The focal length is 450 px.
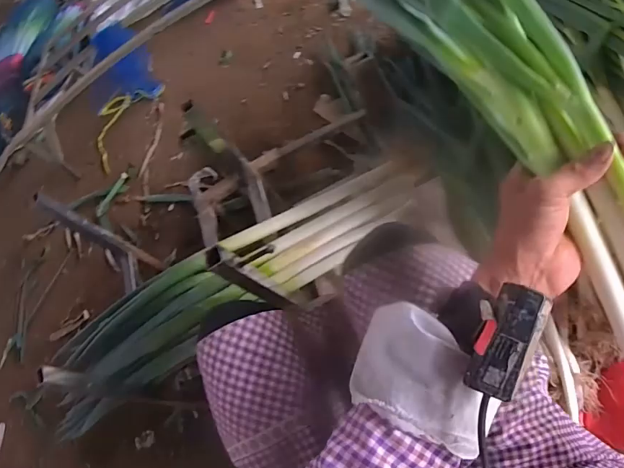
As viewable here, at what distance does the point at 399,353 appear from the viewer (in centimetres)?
28.0

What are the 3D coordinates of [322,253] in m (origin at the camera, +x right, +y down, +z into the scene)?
(0.017, 0.032, 0.724)

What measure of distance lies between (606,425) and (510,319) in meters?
0.68

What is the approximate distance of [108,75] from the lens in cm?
174.7

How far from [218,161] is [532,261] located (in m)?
0.69

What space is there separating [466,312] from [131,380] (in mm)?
674

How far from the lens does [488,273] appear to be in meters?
0.28

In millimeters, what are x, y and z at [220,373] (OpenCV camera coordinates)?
(-92, 124, 400)

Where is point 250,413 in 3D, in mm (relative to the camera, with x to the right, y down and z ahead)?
(-65, 159, 386)

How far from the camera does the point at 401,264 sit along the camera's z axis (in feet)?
1.26

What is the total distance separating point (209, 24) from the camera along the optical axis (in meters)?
1.58

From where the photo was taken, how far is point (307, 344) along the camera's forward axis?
0.47 meters

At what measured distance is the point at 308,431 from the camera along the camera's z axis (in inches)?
14.97

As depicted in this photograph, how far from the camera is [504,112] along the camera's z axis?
1.053ft

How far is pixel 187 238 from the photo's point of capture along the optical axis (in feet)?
4.08
